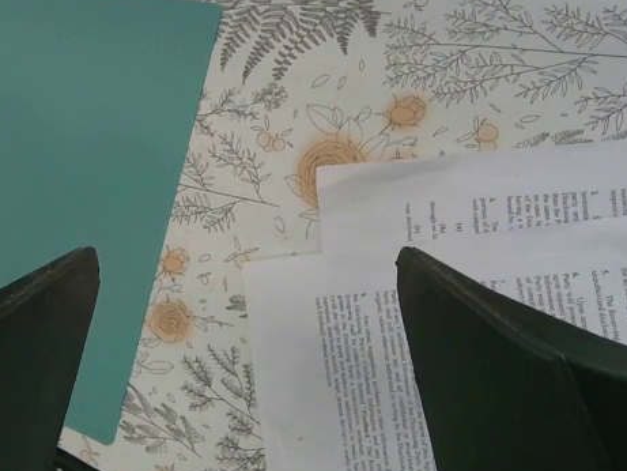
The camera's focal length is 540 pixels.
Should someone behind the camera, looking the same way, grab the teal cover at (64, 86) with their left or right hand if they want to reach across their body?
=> Right.
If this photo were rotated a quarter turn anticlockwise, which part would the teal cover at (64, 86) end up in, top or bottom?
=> Bottom.
